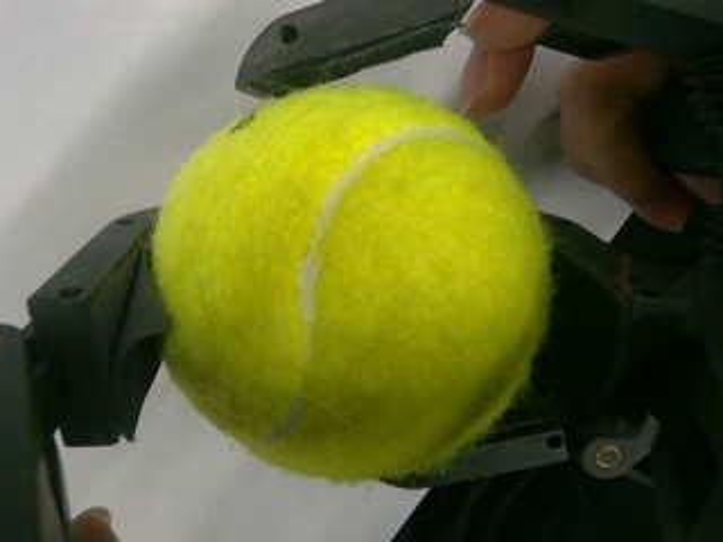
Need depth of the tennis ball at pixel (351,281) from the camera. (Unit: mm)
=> 60 mm
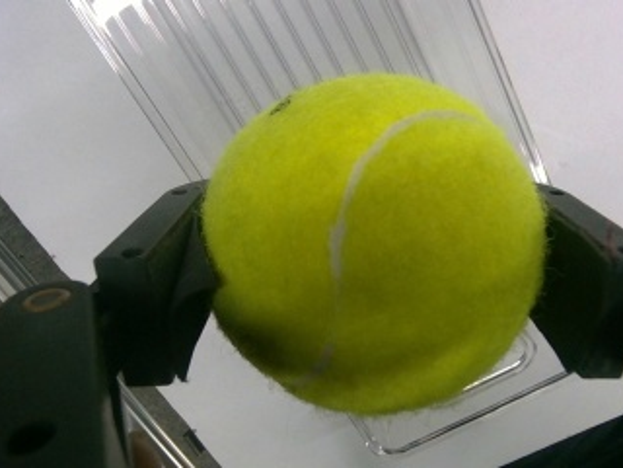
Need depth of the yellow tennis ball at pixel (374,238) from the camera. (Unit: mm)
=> 70 mm
